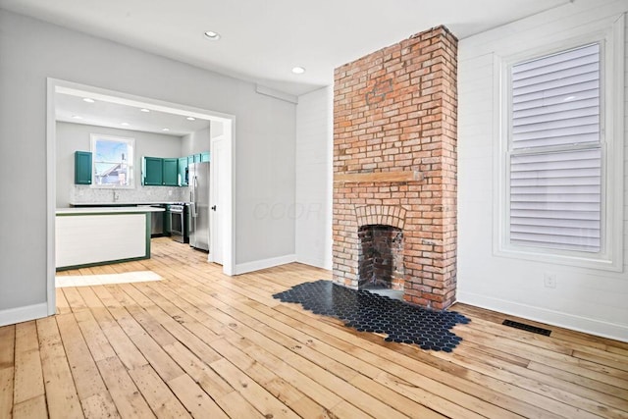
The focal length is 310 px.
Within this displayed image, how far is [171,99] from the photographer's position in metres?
3.79

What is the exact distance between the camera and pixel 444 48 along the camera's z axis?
3.14 meters

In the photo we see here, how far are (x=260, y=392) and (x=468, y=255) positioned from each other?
2540 mm

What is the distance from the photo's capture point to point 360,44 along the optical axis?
11.5 ft

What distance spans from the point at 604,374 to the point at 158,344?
123 inches

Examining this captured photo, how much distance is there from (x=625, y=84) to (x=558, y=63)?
54 centimetres

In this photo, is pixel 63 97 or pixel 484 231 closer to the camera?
pixel 484 231

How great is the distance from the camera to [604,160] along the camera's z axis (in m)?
2.56

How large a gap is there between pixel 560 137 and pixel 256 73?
3.59 metres

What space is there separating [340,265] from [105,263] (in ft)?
12.5

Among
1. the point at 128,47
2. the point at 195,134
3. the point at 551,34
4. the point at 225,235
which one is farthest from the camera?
the point at 195,134

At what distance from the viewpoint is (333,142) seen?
4.45 meters

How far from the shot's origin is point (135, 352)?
2273 millimetres

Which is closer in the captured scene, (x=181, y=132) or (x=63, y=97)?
(x=63, y=97)

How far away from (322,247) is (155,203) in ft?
18.3

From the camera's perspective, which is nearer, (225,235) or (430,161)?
(430,161)

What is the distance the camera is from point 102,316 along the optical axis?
295 centimetres

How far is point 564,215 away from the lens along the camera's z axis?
278cm

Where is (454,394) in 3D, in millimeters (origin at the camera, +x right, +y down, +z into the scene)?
(819, 1079, 1802)

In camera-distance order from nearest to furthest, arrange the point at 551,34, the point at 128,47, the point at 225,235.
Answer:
the point at 551,34 < the point at 128,47 < the point at 225,235

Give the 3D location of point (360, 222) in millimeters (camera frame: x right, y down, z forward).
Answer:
(577, 158, 3836)

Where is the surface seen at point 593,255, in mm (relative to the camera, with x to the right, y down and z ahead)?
(2371, 392, 2631)

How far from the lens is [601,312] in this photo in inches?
101
